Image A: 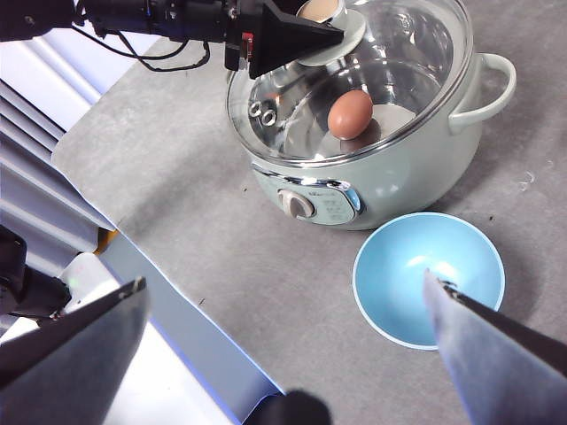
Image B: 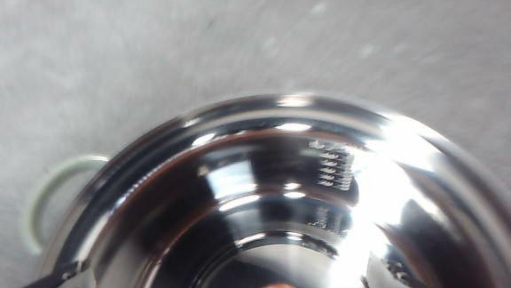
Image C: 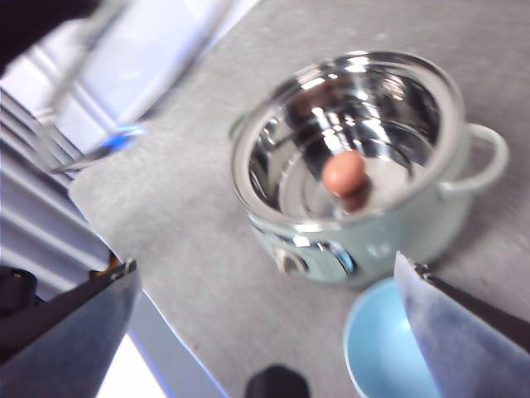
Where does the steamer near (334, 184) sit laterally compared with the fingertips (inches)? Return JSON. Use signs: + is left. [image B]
{"left_in": -2.5}

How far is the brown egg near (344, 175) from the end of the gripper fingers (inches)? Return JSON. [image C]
{"value_in": 11.5}

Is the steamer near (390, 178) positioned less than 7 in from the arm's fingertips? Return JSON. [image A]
{"value": false}

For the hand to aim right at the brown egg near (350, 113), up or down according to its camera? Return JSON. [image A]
{"value": "up"}

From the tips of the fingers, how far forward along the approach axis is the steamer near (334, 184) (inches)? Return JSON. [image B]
{"value_in": 4.7}

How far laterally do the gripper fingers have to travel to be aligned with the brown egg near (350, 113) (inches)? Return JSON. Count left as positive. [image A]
{"left_in": -2.5}

